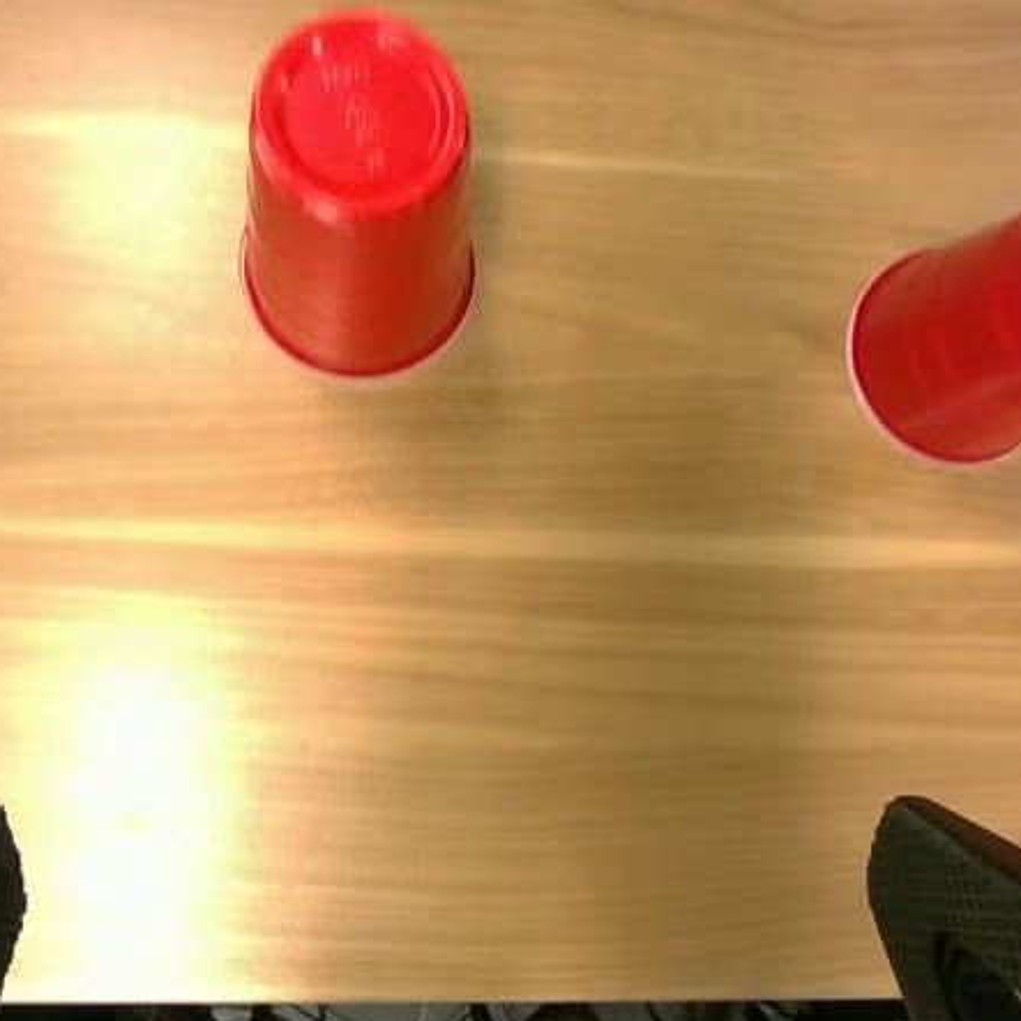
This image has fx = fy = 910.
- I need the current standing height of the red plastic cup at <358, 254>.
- about 4.4 inches
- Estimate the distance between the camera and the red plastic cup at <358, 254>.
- about 10.8 inches
